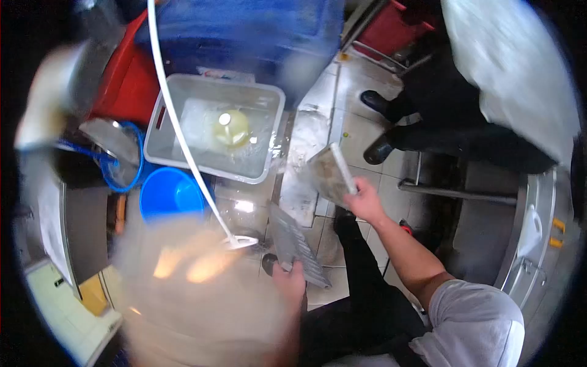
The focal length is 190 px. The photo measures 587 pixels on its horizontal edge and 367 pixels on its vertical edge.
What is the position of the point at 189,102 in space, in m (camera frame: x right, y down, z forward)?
(-0.547, -0.387, 0.784)

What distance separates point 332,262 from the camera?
104.6 centimetres

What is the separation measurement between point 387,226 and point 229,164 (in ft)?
2.352

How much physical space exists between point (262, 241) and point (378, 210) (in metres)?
0.636

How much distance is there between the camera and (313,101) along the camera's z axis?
1.008 m

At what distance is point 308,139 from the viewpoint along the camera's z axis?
1005 mm

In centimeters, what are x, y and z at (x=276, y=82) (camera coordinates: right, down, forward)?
(-7.5, -34.1, 60.7)

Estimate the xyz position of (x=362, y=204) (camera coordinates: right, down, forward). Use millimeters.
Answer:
(152, 60, 424)

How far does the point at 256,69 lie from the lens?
1.720 feet

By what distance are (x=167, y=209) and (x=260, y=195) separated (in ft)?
1.702

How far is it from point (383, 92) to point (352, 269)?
1.002 meters

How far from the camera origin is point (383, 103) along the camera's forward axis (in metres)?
0.971

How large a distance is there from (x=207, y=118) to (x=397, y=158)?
108.5 centimetres

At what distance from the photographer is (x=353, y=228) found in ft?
2.197

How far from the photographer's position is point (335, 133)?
101.1 centimetres

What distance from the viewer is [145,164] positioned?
0.572 metres

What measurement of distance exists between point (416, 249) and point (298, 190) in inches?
27.74

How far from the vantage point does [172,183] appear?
76.4 cm
